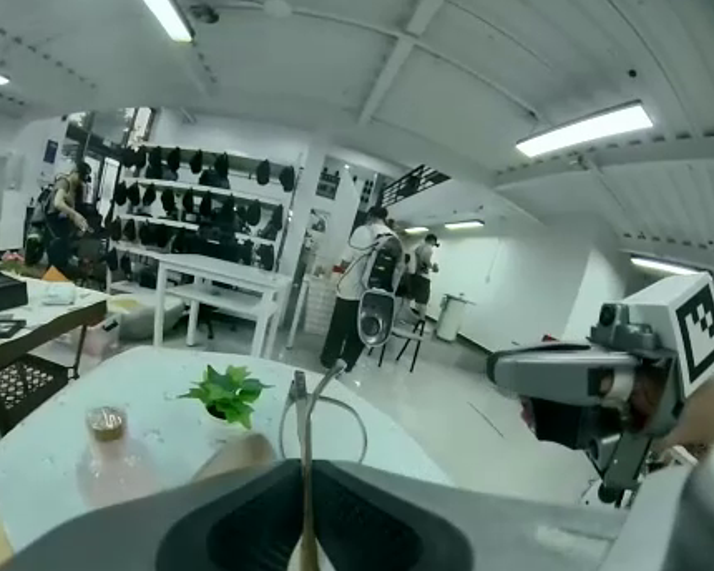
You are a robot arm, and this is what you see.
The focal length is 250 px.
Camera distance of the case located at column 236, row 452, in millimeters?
approx. 183mm
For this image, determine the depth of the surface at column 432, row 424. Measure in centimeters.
approx. 183.5cm
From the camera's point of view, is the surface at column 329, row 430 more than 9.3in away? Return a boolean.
true
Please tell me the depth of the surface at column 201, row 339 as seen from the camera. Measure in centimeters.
approx. 190.5cm
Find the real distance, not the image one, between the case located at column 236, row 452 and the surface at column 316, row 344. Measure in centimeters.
approx. 256.4cm
